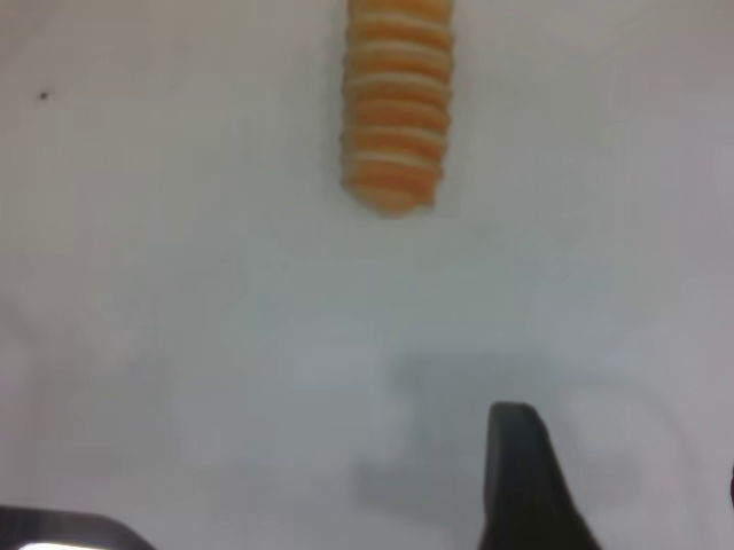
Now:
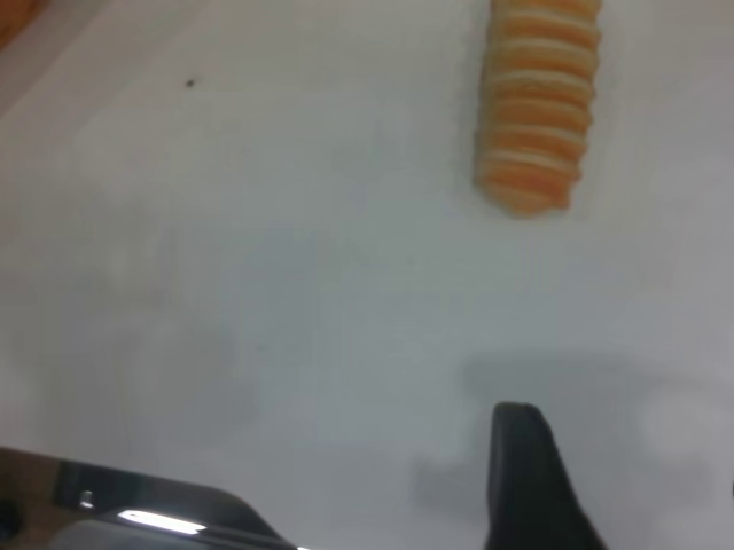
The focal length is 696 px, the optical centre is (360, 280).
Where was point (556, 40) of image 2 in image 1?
[411, 42]
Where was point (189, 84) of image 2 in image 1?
[42, 96]
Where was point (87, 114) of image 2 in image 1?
out of view
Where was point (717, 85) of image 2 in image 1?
[566, 80]
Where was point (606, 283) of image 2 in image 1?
[476, 275]
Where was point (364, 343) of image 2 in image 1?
[245, 352]
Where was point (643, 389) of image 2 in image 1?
[517, 373]
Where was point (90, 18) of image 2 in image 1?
out of view
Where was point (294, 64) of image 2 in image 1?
[153, 72]
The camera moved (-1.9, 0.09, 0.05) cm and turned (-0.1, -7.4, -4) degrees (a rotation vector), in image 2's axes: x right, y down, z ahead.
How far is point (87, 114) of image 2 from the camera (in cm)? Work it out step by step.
In image 1: out of view, so can't triangulate
Depth by eye: about 44.7 cm
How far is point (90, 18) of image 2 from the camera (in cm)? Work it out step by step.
In image 1: out of view, so can't triangulate
Depth by eye: about 45.6 cm
